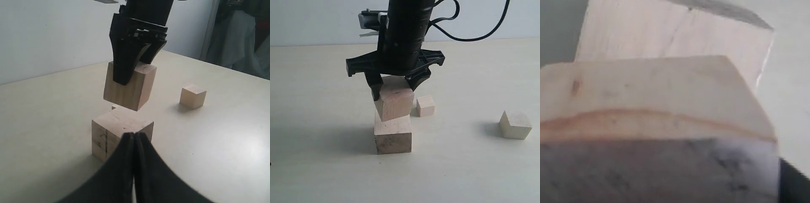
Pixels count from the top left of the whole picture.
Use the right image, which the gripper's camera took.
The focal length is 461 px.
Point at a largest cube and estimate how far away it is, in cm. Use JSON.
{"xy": [669, 37], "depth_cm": 19.8}
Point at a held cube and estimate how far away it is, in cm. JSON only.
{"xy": [628, 187], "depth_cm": 8.9}
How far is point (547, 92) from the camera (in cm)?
11.2
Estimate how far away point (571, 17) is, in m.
0.284
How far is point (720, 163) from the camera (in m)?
0.088
